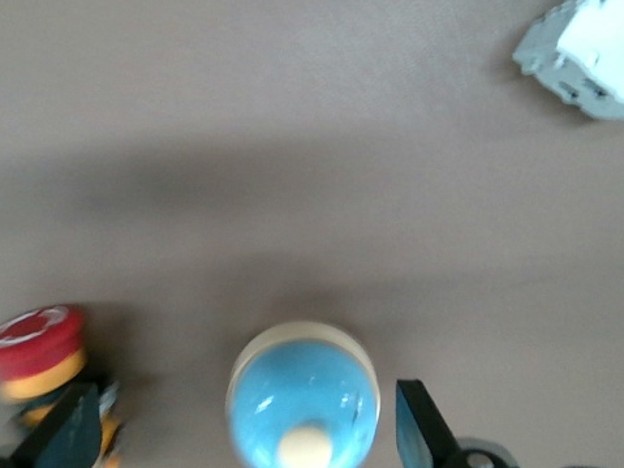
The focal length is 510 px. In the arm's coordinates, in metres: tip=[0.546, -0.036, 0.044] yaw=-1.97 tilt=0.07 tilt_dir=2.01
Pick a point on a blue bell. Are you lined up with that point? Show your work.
Blue bell: pixel (302, 404)
Going straight down, the gripper lands at: (259, 326)
Offset right in the picture ≈ 0.018 m
Offset up in the picture ≈ -0.016 m
Picture right, in the arm's axes = (cos(yaw), sin(yaw)) = (cos(-1.97), sin(-1.97)) = (-0.389, -0.921)
Picture up, in the arm's axes = (-sin(yaw), cos(yaw)) = (0.921, -0.389)
Move = offset right × picture right + offset up × picture up = 0.018 × (-0.389, -0.921) + (-0.016) × (0.921, -0.389) = (-0.022, -0.010) m
New position = tip + move = (0.546, -0.036) + (-0.022, -0.010) = (0.524, -0.046) m
Distance to move = √((-0.022)² + (-0.010)²) = 0.024 m
Lined up (within 0.02 m)? 0.024 ≥ 0.02, so no
